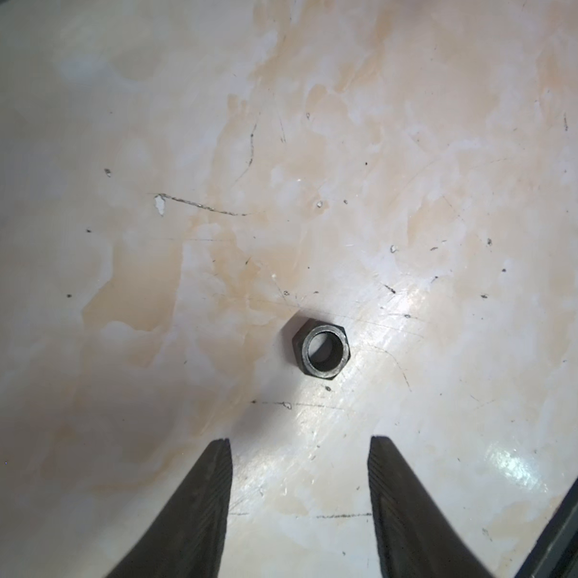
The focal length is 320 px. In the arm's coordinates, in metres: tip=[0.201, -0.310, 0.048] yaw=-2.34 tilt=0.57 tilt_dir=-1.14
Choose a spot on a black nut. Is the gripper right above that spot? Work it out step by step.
Black nut: at (322, 362)
Going straight down, the gripper lands at: (271, 414)
Error right in the picture ≈ 0.022 m
Error up in the picture ≈ 0.019 m
Picture right, in the arm's axes = (cos(yaw), sin(yaw)) = (cos(-2.34), sin(-2.34)) = (-0.696, -0.718)
Picture up, in the arm's axes = (-sin(yaw), cos(yaw)) = (0.718, -0.696)
Move = error right × picture right + error up × picture up = 0.022 × (-0.696, -0.718) + 0.019 × (0.718, -0.696) = (-0.002, -0.029) m
Target = tip + move = (0.201, -0.310) + (-0.002, -0.029) = (0.199, -0.339) m
Distance to move = √((-0.002)² + (-0.029)²) = 0.029 m
Lined up (within 0.02 m)? 0.029 ≥ 0.02, so no
